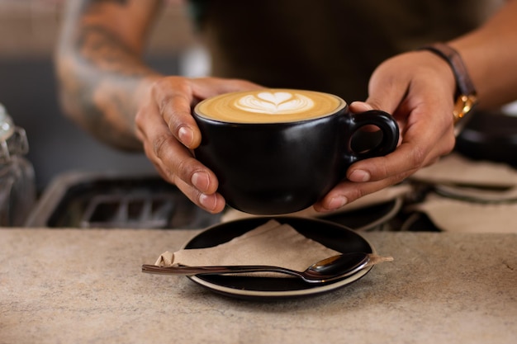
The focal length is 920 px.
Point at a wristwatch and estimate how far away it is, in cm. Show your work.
Position in the image: (461, 82)
Endpoints: (445, 44), (464, 124)
Size in pixels = √((464 − 445)² + (124 − 44)²) = 82 px
Real size ≈ 6.8 cm
Distance from the camera = focal length × real size / size in pixels = 920 × 6.8 / 82 = 76.3 cm
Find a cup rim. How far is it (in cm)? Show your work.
Position in the image: (281, 122)
Endpoints: (192, 112), (347, 106)
Size in pixels = √((347 − 192)² + (112 − 106)²) = 155 px
Real size ≈ 10.1 cm
Distance from the camera = focal length × real size / size in pixels = 920 × 10.1 / 155 = 59.9 cm
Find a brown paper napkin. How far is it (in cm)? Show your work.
Position in the image: (255, 251)
Endpoints: (156, 261), (336, 251)
Size in pixels = √((336 − 156)² + (261 − 251)²) = 180 px
Real size ≈ 12.0 cm
Distance from the camera = focal length × real size / size in pixels = 920 × 12.0 / 180 = 61.3 cm
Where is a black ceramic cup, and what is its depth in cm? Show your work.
Position in the image: (285, 145)
Endpoints: (194, 152), (397, 137)
Size in pixels = √((397 − 194)² + (152 − 137)²) = 204 px
Real size ≈ 12.9 cm
Distance from the camera = focal length × real size / size in pixels = 920 × 12.9 / 204 = 58.2 cm
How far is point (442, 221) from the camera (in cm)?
72.9
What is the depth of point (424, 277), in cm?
61.3
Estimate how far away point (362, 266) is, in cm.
58.2
